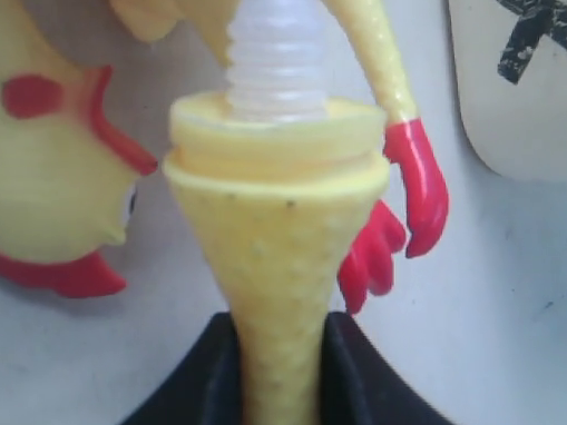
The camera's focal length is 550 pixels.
Question: Give me the range from the camera to the white ribbed tube at x=273, y=52. I need it in cm. Tell me briefly.
Answer: Maybe 8.8 cm.

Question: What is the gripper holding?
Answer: It appears to be holding a yellow, funnel-shaped object by its narrow end.

Question: Which has more distance from the camera: the spot at x=220, y=225 or the spot at x=110, y=9? Answer in a sentence.
Answer: The spot at x=110, y=9 is the farther one.

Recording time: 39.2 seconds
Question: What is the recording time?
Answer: The recording time is 39.2 seconds.

Question: What's farther from the viewpoint: the spot at x=465, y=25 or the spot at x=137, y=85? Answer in a sentence.
Answer: The spot at x=465, y=25 is more distant.

Question: What's the range from the camera to the spot at x=54, y=100, in cm? Answer in a sentence.
Answer: It's about 15.1 cm away.

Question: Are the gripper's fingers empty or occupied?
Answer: Occupied

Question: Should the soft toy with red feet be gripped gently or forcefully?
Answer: Gently

